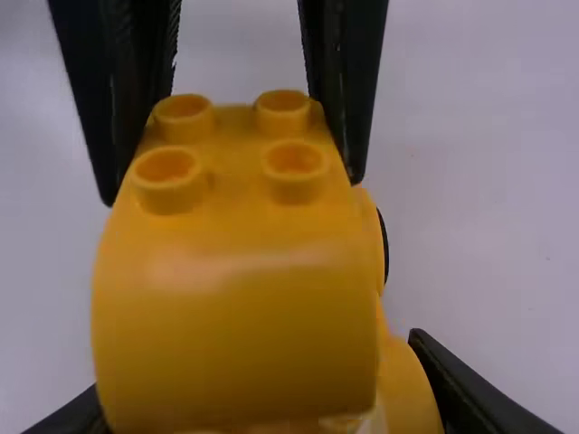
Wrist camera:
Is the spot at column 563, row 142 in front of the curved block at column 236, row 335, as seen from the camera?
nope

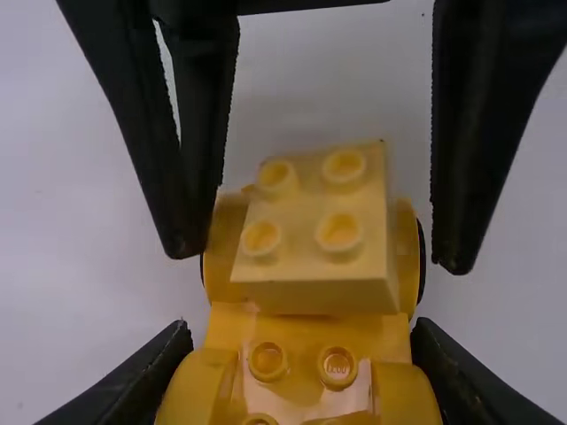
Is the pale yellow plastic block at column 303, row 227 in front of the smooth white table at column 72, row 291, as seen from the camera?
yep

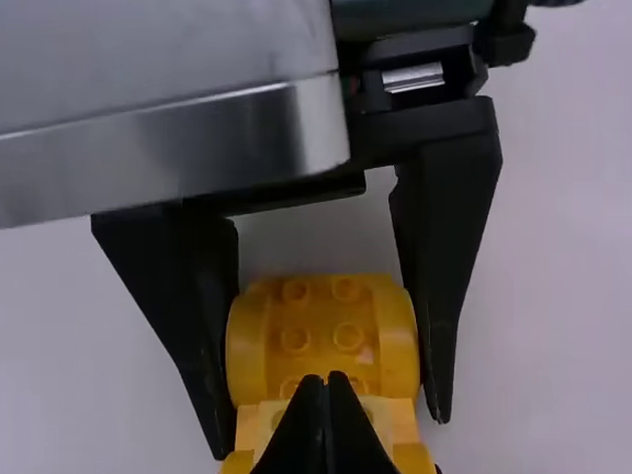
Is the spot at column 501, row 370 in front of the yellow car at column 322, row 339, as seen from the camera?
nope

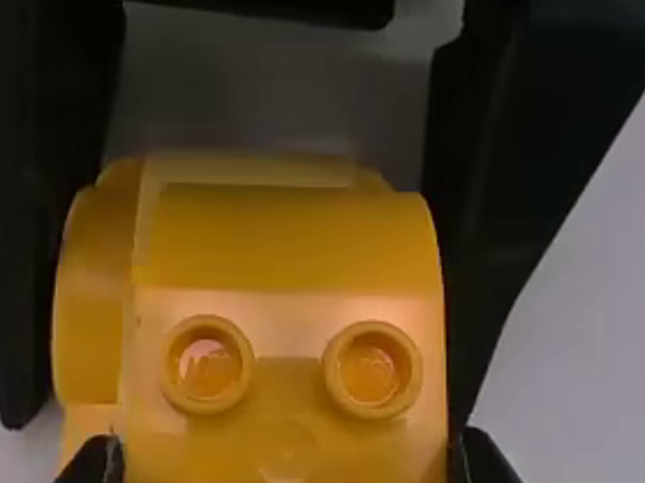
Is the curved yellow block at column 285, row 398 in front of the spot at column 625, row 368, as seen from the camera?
yep

